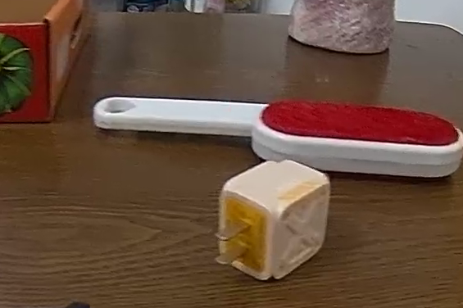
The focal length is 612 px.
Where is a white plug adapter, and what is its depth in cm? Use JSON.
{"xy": [272, 223], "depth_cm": 25.5}
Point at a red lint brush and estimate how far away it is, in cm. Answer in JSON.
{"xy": [300, 128], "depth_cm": 35.5}
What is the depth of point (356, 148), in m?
0.35
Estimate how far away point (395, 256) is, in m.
0.30
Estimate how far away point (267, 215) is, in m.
0.25
